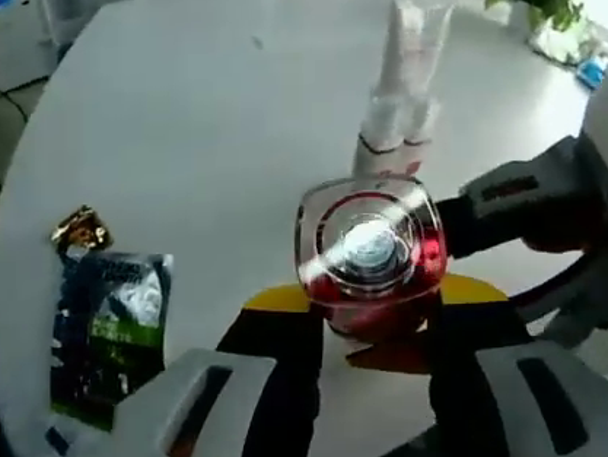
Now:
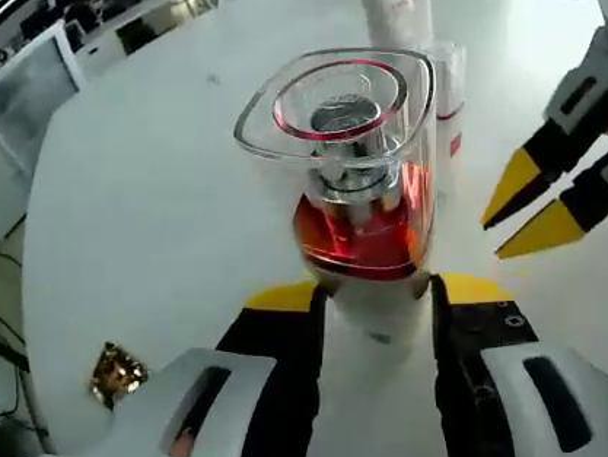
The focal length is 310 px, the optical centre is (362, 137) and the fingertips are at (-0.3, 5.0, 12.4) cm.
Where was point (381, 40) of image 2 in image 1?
[388, 72]
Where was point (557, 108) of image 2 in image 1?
[479, 189]
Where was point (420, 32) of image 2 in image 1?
[421, 77]
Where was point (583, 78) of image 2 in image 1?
[524, 174]
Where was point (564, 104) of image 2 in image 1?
[488, 189]
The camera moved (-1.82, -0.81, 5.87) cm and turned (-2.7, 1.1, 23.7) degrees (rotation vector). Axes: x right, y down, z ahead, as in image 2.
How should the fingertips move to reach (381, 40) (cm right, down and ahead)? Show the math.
In image 1: (388, 72)
Lens distortion: small
Corrected for the turn = (388, 72) rotated by (2.7, -1.1, -23.7) degrees = (351, 53)
Shift in x = 351 − 381 = -30 px
Pixels from centre = 351 − 362 = -11 px
Depth = (focal length × move right − pixels from centre × move ahead) / shift = (310 × (-1.82) − (-11) × 5.87) / (-30) = (-564.2 − (-64.57)) / (-30) = -499.63 / (-30) = 16.7 cm
Right of the camera ≈ 1.0 cm
Down from the camera ≈ -5.4 cm
From the fingertips = (right, down, depth) − fingertips = (1.0, -5.4, 16.7) − (-0.3, 5.0, 12.4) = (1.3, -10.4, 4.3) cm
If I closed now, would that point be between the fingertips? no
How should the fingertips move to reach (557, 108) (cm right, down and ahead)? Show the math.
In image 1: (479, 189)
Lens distortion: too large to triangulate
Depth ≈ 13.8 cm
Right of the camera ≈ 10.2 cm
Down from the camera ≈ -1.5 cm
From the fingertips = (right, down, depth) − fingertips = (10.2, -1.5, 13.8) − (-0.3, 5.0, 12.4) = (10.5, -6.5, 1.4) cm
If I closed now, would that point be between the fingertips? no
